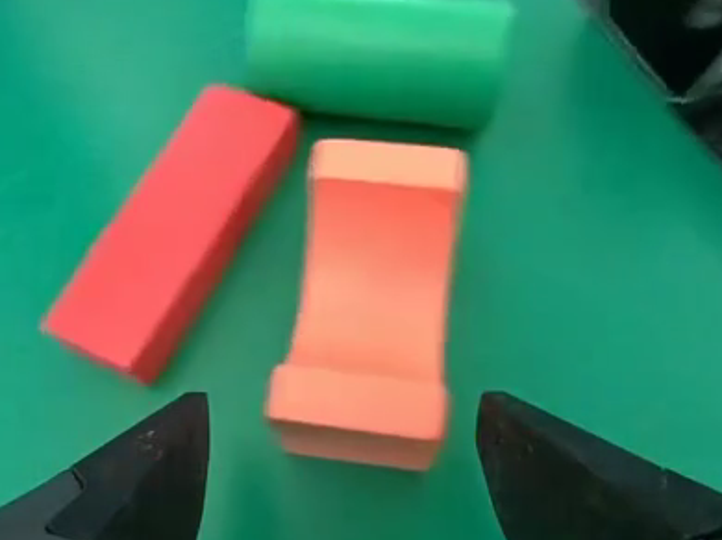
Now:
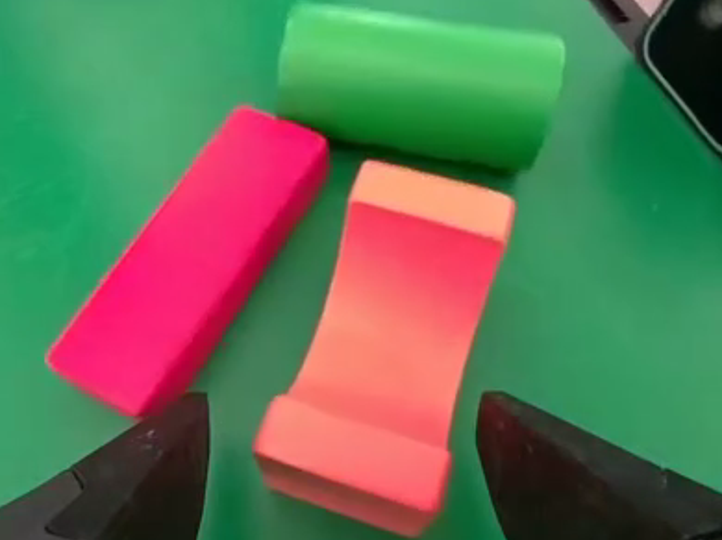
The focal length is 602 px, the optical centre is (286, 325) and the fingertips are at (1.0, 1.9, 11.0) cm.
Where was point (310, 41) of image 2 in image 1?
[275, 20]
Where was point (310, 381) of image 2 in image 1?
[303, 345]
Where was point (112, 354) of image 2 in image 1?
[102, 317]
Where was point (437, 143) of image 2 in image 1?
[400, 109]
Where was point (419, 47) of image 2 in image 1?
[377, 19]
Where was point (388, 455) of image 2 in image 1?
[388, 399]
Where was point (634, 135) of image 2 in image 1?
[590, 88]
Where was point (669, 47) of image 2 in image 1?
[621, 0]
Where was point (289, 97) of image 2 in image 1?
[259, 73]
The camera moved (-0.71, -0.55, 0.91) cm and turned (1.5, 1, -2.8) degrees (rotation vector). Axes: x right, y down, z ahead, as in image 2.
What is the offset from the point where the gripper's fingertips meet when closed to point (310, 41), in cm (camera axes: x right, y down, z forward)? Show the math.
In image 1: (275, 20)
Lens distortion: small
With the camera's turn undone = (275, 20) rotated by (-1.5, -1, 2.8) degrees = (279, 39)
Disparity in x = 279 - 310 = -31 px
Pixels from centre = 279 - 286 = -7 px
Depth = (focal length * move right - pixels from centre * move ahead) / disparity = (602 * (-0.71) - (-7) * 0.91) / (-31) = (-427.42 - (-6.37)) / (-31) = -421.05 / (-31) = 13.6 cm
Right of the camera = (x - centre x) * depth / focal length = (310 - 286) * 13.6 / 602 = 0.5 cm
Down from the camera = (y - centre y) * depth / focal length = (41 - 325) * 13.6 / 602 = -6.4 cm
From the fingertips = (right, down, depth) - fingertips = (0.5, -6.4, 13.6) - (1.0, 1.9, 11.0) = (-0.5, -8.3, 2.6) cm
Would the fingertips close on that exact spot? no
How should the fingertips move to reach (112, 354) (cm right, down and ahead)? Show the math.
In image 1: (102, 317)
Lens distortion: small
With the camera's turn undone = (102, 317) rotated by (-1.5, -1, 2.8) degrees = (91, 323)
Disparity in y = 323 - 354 = -31 px
Pixels from centre = 323 - 325 = -2 px
Depth = (focal length * move down - pixels from centre * move ahead) / disparity = (602 * (-0.55) - (-2) * 0.91) / (-31) = (-331.1 - (-1.82)) / (-31) = -329.28 / (-31) = 10.6 cm
Right of the camera = (x - centre x) * depth / focal length = (112 - 286) * 10.6 / 602 = -3.1 cm
Down from the camera = (y - centre y) * depth / focal length = (354 - 325) * 10.6 / 602 = 0.5 cm
From the fingertips = (right, down, depth) - fingertips = (-3.1, 0.5, 10.6) - (1.0, 1.9, 11.0) = (-4.1, -1.4, -0.4) cm
Would the fingertips close on that exact spot? maybe
